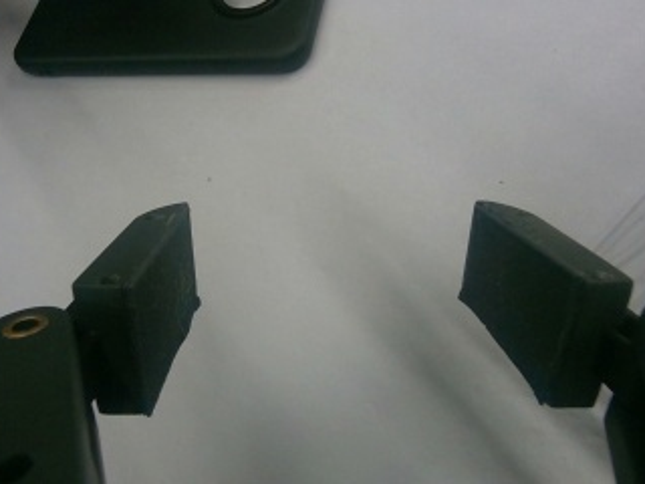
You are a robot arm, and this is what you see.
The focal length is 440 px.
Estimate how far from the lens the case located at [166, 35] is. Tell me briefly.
Its depth is about 8.0 in.

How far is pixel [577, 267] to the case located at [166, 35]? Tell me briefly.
My estimate is 7.9 in.

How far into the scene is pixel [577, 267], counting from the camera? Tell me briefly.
Close to 2.9 in.

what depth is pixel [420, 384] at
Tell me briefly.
I'd estimate 5.4 in.

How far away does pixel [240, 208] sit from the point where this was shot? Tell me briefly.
Roughly 6.8 in.

